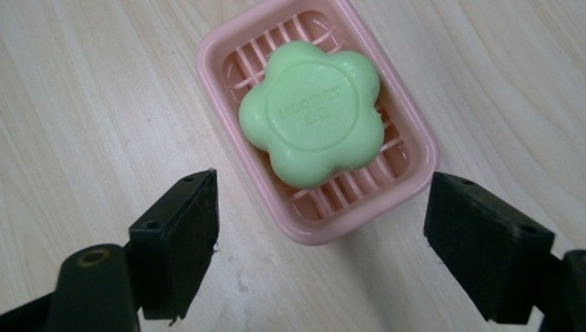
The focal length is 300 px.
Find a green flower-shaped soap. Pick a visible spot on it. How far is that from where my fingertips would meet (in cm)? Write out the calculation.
Where the fingertips would meet: pixel (316, 183), depth: about 11.2 cm
Green flower-shaped soap: pixel (310, 118), depth: about 12.4 cm
Ahead = object depth - fingertip depth = 12.4 - 11.2 = 1.2 cm
Right of the fingertips: about -0.2 cm
Down from the fingertips: about -2.6 cm
Distance = sqrt(ahead^2 + right^2 + down^2) = sqrt(1.2^2 + (-0.2)^2 + (-2.6)^2) = 2.9 cm
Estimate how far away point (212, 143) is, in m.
0.181
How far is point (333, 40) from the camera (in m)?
0.157
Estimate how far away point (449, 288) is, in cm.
16.2
